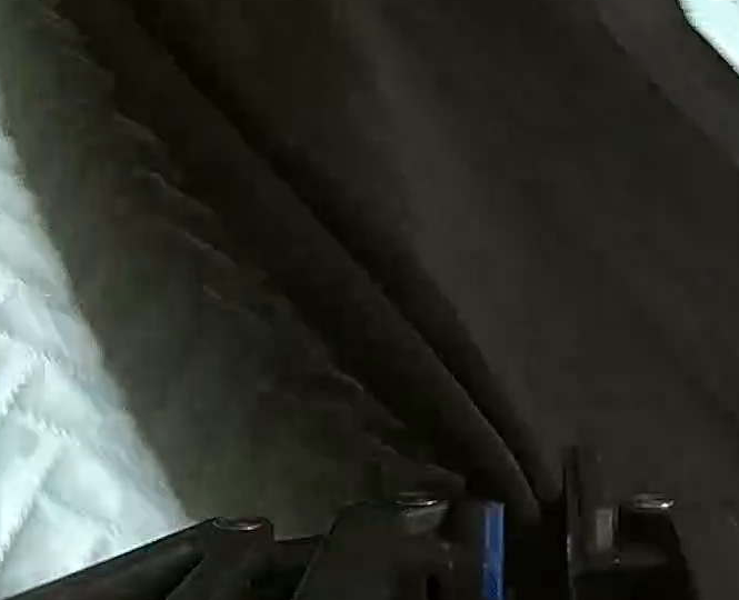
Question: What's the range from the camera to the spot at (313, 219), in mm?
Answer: about 159 mm

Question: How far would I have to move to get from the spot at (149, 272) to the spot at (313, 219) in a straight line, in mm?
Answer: about 70 mm

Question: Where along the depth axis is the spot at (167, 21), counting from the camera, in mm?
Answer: about 181 mm

